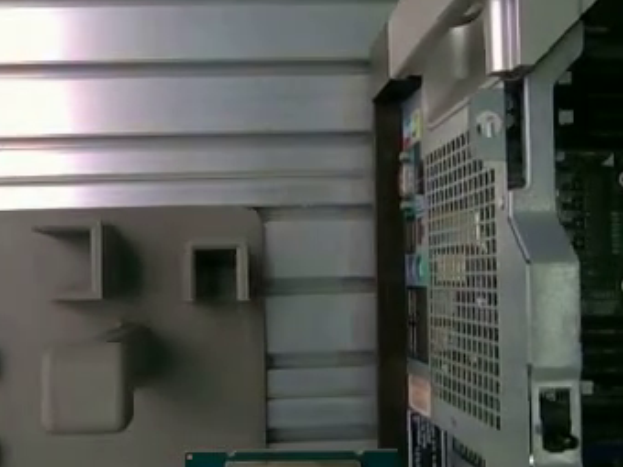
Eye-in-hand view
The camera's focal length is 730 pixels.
whats closer to the camera the tray at (x=50, y=400) or the point at (x=55, y=326)
Answer in JSON.

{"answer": "tray at (x=50, y=400)"}

If you measured straight from the tray at (x=50, y=400) to the point at (x=273, y=187) with a ruler, what would you get? Measure in m. Roughly is fine. Answer in JSON.

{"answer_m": 0.19}

Determine whether the point at (x=15, y=140) is positioned at a distance of less than 0.8m from the camera. Answer in JSON.

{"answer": true}

Depth to the point at (x=33, y=323), please. Measure in m. Roughly is fine. Answer in JSON.

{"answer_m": 0.37}

How far away does the point at (x=398, y=123) sit from the point where this was shot? Measure in m. Roughly is fine. Answer in JSON.

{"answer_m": 0.39}

